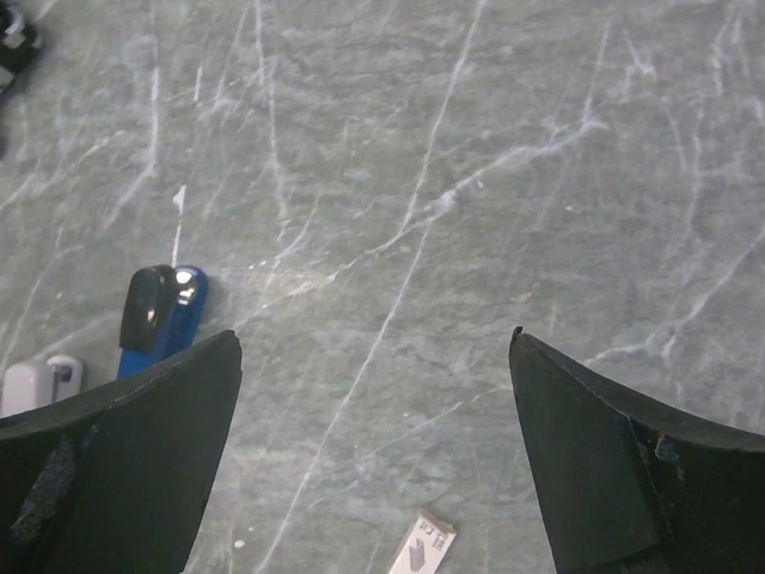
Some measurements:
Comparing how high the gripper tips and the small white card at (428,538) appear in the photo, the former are higher.
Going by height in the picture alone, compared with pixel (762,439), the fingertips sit higher.
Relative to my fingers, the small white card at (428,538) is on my right.
